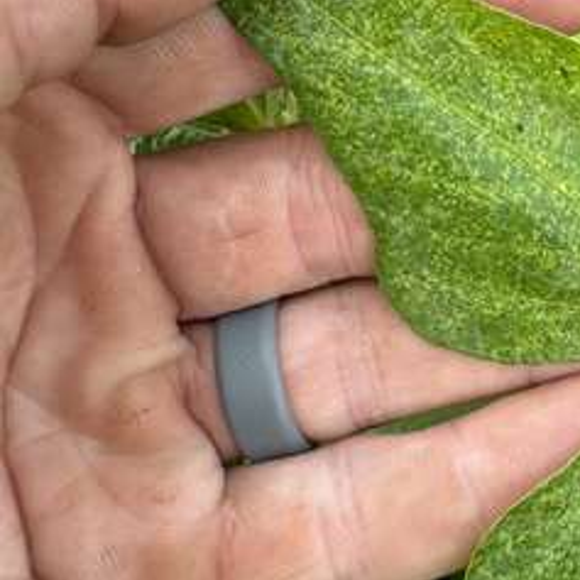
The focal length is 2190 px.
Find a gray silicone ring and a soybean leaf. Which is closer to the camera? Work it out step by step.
Gray silicone ring: at (255, 385), depth ≈ 34.9 cm
Soybean leaf: at (493, 157), depth ≈ 28.7 cm
Depths: 28.7 < 34.9
Answer: soybean leaf
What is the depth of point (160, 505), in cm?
34.0
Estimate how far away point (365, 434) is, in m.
0.354
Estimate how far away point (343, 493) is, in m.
0.348
